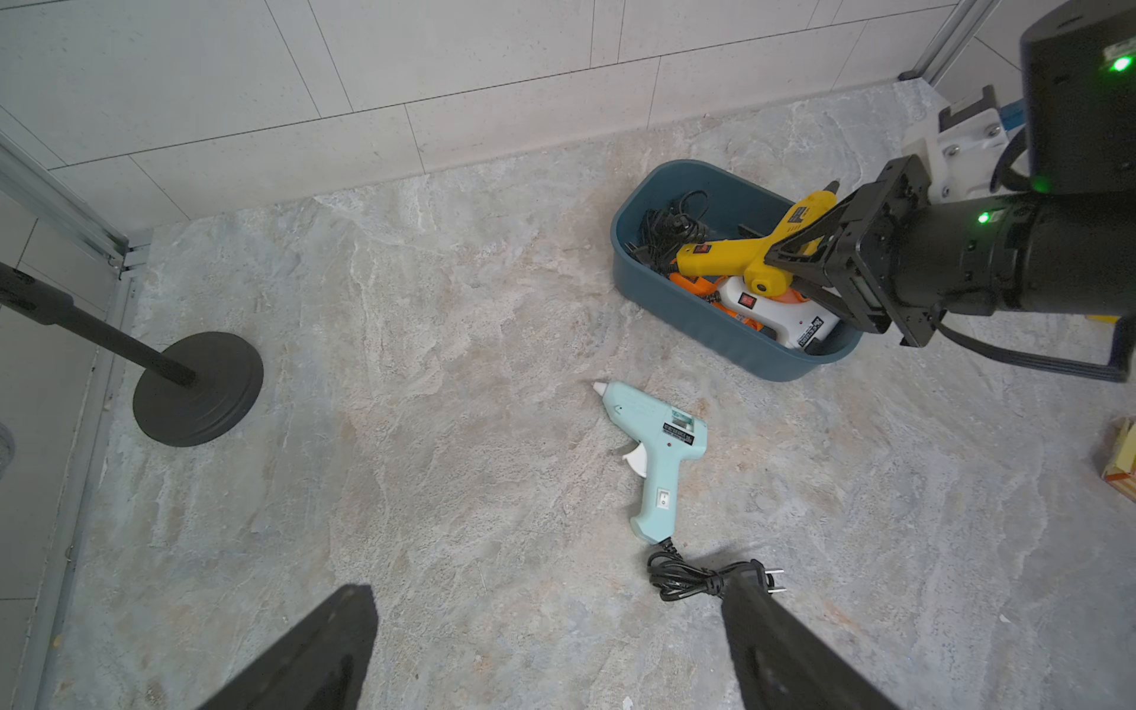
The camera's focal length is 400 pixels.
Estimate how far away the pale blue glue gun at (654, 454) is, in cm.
34.1
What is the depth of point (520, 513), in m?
0.340
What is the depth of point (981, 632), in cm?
30.3
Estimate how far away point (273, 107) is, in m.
0.431
